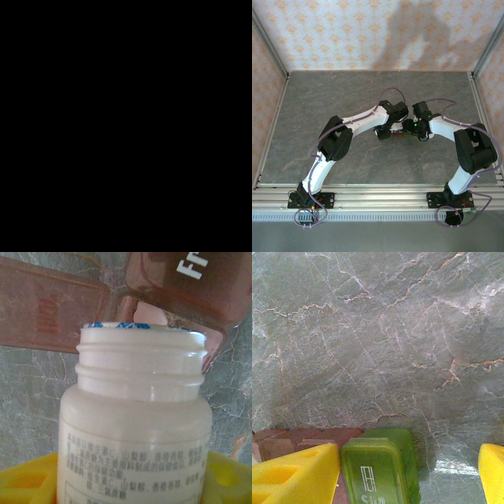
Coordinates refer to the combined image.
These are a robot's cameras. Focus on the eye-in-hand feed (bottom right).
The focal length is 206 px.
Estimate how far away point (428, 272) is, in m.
0.089
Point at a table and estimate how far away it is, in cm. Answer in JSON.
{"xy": [396, 331], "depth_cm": 9.8}
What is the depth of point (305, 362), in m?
0.122
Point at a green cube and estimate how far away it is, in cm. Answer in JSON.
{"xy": [377, 467], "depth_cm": 8.7}
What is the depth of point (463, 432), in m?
0.095
